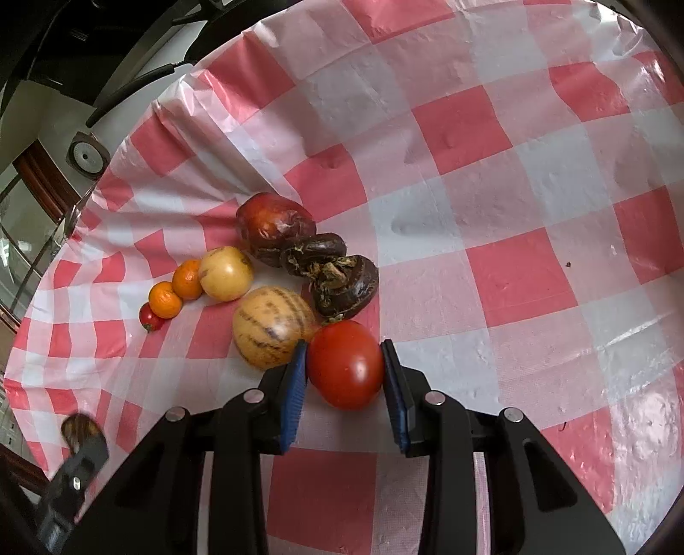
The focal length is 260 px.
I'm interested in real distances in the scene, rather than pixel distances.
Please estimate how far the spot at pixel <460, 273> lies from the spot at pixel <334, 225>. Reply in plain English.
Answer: 104 mm or so.
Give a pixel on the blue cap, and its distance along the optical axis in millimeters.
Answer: I can't see the blue cap here.
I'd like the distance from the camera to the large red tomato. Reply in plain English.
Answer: Roughly 100 mm.
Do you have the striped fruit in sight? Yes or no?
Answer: Yes
